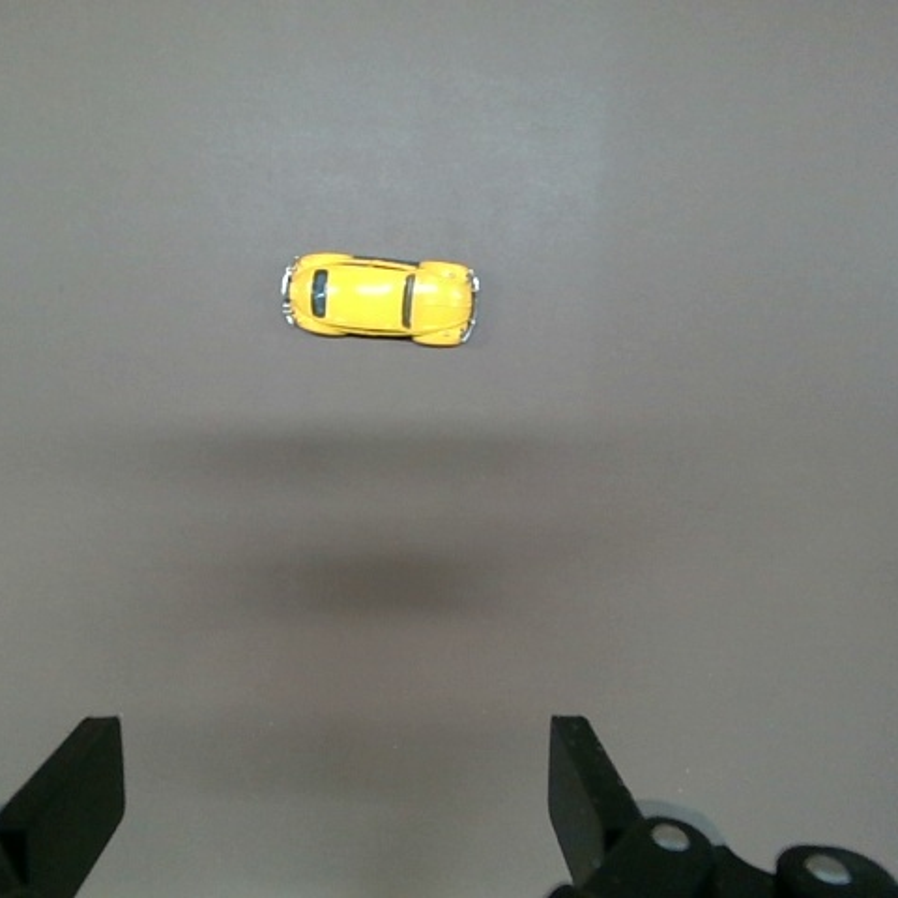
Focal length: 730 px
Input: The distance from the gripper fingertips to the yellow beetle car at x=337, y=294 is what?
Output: 11.1 inches from the fingertips.
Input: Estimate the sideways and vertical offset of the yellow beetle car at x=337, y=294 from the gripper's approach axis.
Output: The gripper should go 0.6 inches left and 5.2 inches up.
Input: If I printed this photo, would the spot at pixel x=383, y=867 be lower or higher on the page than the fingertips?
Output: The spot at pixel x=383, y=867 is lower in the photo.
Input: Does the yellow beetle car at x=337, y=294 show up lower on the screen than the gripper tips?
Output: No.
